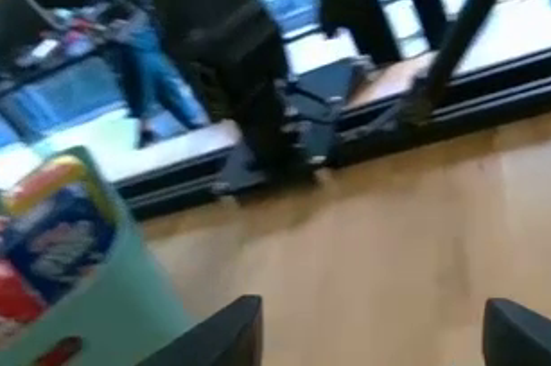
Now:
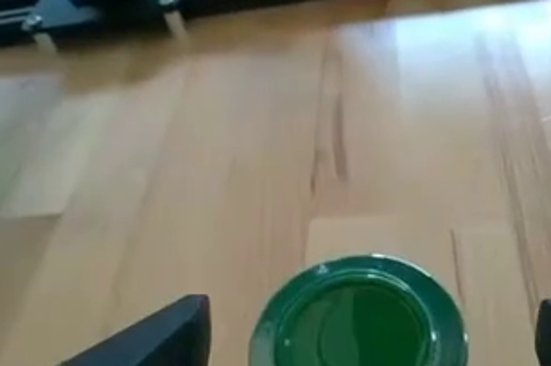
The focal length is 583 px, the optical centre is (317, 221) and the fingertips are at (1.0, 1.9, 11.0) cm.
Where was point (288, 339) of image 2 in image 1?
out of view
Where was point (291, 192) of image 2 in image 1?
[424, 310]
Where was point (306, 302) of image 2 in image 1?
out of view
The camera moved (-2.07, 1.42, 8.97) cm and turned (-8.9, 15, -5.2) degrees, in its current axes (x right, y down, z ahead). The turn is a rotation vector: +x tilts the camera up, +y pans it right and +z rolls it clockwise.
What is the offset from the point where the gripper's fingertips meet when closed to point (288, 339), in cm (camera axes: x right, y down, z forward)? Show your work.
In image 1: out of view, so can't triangulate
Depth ≈ 12.0 cm
Right of the camera = (x − centre x) × depth ÷ focal length = (288 − 317) × 12.0 ÷ 583 = -0.6 cm
Down from the camera = (y − centre y) × depth ÷ focal length = (339 − 221) × 12.0 ÷ 583 = 2.4 cm
Offset = (right, down, depth) − fingertips = (-0.6, 2.4, 12.0) − (1.0, 1.9, 11.0) = (-1.6, 0.5, 1.0) cm
Between the fingers? maybe
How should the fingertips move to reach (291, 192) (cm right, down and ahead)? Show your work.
In image 1: (424, 310)
Lens distortion: small
Without the rotation = (424, 310) rotated by (8.9, -15, 5.2) degrees = (265, 220)
Disparity in y = 220 − 192 = 28 px
Pixels from centre = 220 − 221 = -1 px
Depth = (focal length × move down − pixels from centre × move ahead) ÷ disparity = (583 × 1.42 − (-1) × 8.97) ÷ 28 = (827.86 − (-8.97)) ÷ 28 = 836.83 ÷ 28 = 29.9 cm
Right of the camera = (x − centre x) × depth ÷ focal length = (291 − 317) × 29.9 ÷ 583 = -1.3 cm
Down from the camera = (y − centre y) × depth ÷ focal length = (192 − 221) × 29.9 ÷ 583 = -1.5 cm
Offset = (right, down, depth) − fingertips = (-1.3, -1.5, 29.9) − (1.0, 1.9, 11.0) = (-2.3, -3.4, 18.9) cm
Between the fingers? no
